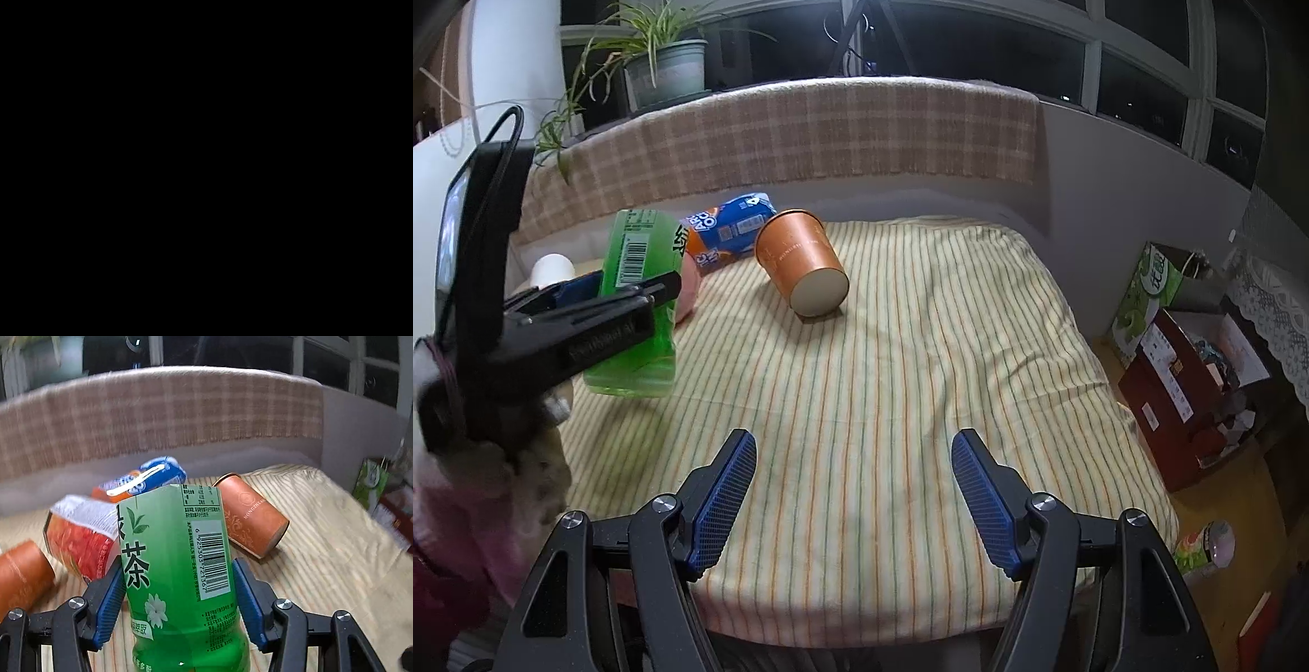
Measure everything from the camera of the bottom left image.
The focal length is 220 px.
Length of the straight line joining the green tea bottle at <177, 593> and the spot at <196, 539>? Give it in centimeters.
Approx. 2.4 centimeters.
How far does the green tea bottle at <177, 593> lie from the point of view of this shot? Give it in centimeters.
Approx. 8.1 centimeters.
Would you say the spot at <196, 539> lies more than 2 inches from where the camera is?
Yes.
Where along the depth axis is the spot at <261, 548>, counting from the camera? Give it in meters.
Approx. 0.205 meters.
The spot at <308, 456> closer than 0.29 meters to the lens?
No.
